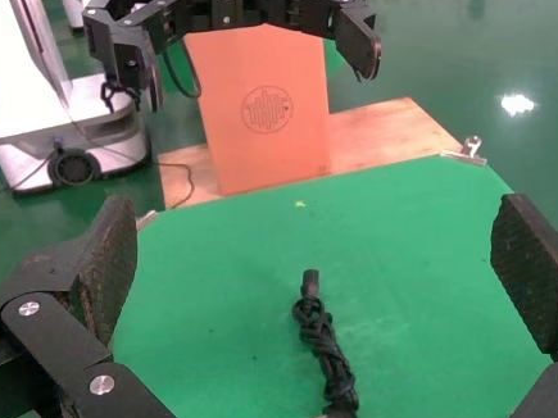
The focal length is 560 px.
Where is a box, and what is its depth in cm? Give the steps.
Pixel: (261, 71)
Opposite edges: (201, 116), (326, 91)
Apparent size = √((326 - 201)² + (116 - 91)²) = 127 px
Real size ≈ 37.6 cm
Depth = focal length · real size / apparent size = 560 · 37.6 / 127 = 165.8 cm
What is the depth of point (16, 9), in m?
1.818
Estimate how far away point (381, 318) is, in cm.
66.0
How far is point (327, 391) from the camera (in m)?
0.554
